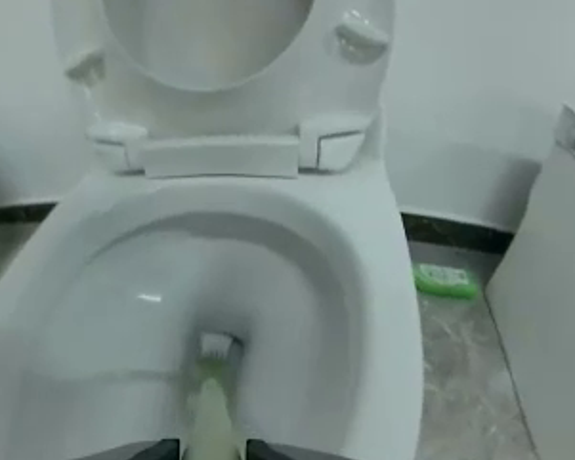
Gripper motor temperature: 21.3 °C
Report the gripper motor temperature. 21.3 °C
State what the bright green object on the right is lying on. It is lying on the grey floor.
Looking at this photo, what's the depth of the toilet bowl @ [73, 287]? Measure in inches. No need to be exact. 9
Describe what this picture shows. A gripper holds a pale green brush-like tool with a white end down inside a white toilet with its seat raised, and a green object lies on the grey floor to the right.
